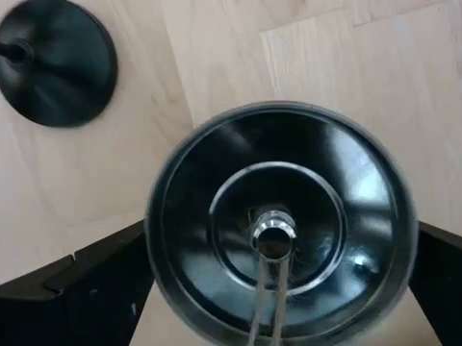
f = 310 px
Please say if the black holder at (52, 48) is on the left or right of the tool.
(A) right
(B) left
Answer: (B)
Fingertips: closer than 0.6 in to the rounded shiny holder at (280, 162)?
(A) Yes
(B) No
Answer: (B)
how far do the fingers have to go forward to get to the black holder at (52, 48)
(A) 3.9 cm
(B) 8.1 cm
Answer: (B)
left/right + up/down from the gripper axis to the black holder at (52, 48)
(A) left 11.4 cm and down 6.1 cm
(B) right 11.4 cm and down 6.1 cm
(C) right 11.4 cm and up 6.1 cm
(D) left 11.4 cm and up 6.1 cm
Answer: (D)
